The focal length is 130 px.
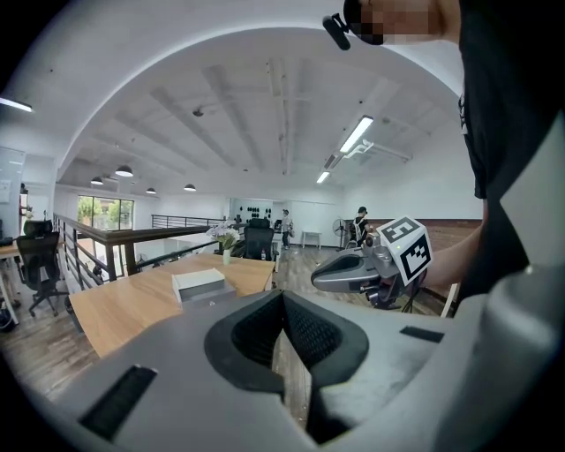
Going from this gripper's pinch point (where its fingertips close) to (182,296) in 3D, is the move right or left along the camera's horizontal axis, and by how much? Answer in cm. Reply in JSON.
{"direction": "left", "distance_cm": 47.2}

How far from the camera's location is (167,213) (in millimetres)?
5363

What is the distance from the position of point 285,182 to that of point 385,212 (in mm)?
4122

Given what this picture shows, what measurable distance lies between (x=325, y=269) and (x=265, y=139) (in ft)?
14.69

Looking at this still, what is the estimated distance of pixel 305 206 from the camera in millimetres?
5836

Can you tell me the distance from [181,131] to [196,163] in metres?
2.09

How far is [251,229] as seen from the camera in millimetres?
2248

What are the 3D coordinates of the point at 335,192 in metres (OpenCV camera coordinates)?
(2.451, -1.618, 5.797)

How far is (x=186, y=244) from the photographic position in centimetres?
517.4

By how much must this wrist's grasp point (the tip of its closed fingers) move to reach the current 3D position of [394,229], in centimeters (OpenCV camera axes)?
(17.9, -5.0, 7.4)

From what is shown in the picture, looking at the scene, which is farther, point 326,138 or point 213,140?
point 213,140

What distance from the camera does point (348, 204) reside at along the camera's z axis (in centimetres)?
530.1

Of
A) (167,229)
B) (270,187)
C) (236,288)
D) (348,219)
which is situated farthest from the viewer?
(270,187)

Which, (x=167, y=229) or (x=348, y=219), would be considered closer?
(x=167, y=229)

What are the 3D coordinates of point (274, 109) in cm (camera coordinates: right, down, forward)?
(-14.7, -260.4, 237.5)

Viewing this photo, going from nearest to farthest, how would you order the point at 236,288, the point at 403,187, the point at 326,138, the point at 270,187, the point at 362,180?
the point at 236,288 < the point at 403,187 < the point at 326,138 < the point at 362,180 < the point at 270,187

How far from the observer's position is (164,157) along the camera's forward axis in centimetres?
414.6

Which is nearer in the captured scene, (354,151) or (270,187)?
(354,151)

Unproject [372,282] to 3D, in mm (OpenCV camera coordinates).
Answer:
(141, 85, 175)

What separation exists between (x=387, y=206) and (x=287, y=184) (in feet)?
13.24

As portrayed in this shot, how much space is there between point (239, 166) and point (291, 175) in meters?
2.43

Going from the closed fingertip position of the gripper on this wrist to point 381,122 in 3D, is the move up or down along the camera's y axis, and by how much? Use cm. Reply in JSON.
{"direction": "up", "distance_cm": 219.6}

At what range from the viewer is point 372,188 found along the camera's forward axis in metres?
3.75

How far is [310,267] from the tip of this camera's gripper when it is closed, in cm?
343.4

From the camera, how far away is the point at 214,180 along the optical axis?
5.61 meters

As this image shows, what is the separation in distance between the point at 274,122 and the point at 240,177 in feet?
10.87

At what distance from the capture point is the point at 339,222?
225.41 inches
